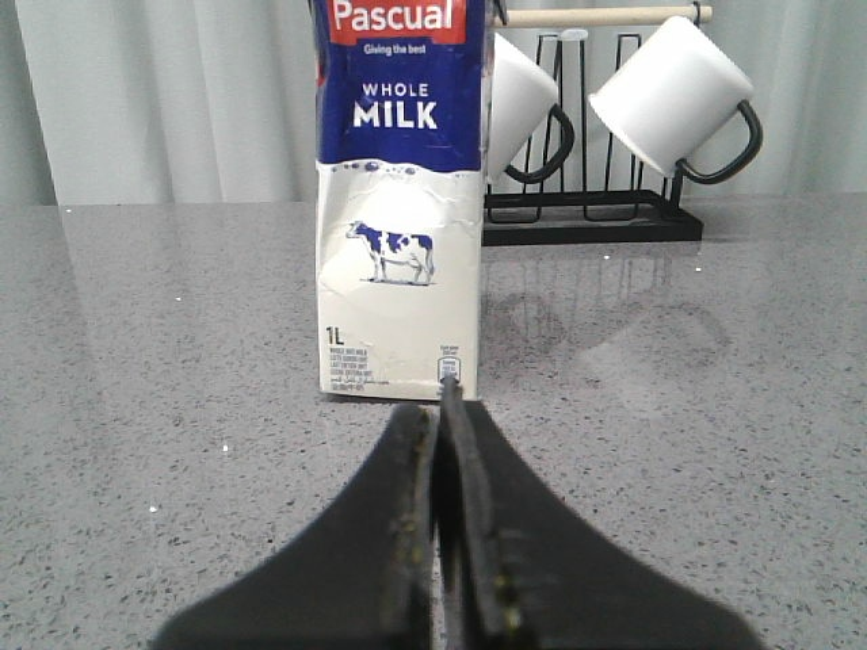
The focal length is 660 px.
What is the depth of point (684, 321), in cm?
39.9
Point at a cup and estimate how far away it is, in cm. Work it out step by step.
Position in the image: (679, 88)
Opposite edges: (632, 57), (742, 167)
Span in the image = sqrt((742 - 632)**2 + (167 - 57)**2) = 156 px
True span ~ 11.6 cm
Depth = focal length * true span / span in the image = 660 * 11.6 / 156 = 49.1 cm
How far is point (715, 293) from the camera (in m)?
0.44
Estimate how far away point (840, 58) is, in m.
0.68
